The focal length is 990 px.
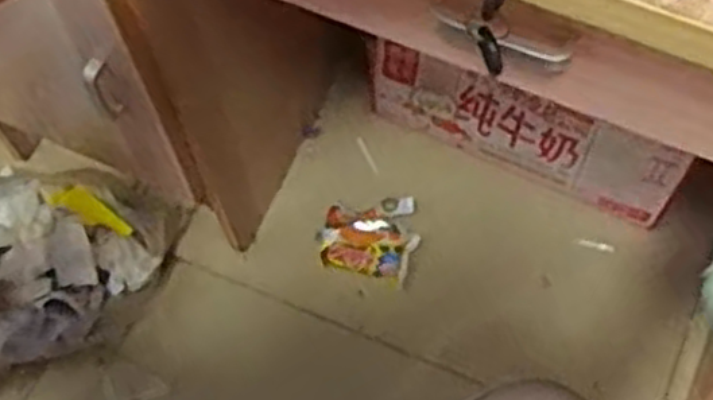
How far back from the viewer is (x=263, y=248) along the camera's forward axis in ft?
3.54

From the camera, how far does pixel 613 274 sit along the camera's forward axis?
3.425 feet

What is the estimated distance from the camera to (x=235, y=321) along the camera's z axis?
3.456 feet

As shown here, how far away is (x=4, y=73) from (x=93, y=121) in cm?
12.0

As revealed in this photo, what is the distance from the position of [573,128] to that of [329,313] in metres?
0.32

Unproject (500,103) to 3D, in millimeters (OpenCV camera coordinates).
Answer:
(145, -98, 993)

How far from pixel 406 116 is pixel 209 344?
0.33 meters

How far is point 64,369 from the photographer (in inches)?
40.13

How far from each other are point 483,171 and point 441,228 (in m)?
0.08

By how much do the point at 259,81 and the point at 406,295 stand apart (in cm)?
27.3

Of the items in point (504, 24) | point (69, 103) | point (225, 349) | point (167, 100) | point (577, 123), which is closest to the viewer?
point (504, 24)

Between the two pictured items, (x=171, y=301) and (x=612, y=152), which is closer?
(x=612, y=152)

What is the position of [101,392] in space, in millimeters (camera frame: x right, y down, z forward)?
(-262, 199, 1022)

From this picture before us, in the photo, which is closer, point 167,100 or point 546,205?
point 167,100

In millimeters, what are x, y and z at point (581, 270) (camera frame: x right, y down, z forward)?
(241, 75, 1048)

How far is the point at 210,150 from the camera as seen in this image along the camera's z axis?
99.0cm

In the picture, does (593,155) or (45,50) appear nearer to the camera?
(593,155)

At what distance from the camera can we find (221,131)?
0.98 m

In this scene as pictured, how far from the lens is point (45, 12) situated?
1.07 m

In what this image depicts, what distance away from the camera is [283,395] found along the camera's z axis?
1029 millimetres

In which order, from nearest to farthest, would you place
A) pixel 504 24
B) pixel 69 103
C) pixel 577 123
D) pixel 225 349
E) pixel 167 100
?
pixel 504 24 < pixel 167 100 < pixel 577 123 < pixel 225 349 < pixel 69 103

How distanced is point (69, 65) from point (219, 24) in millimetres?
283

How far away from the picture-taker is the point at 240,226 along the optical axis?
3.536 ft
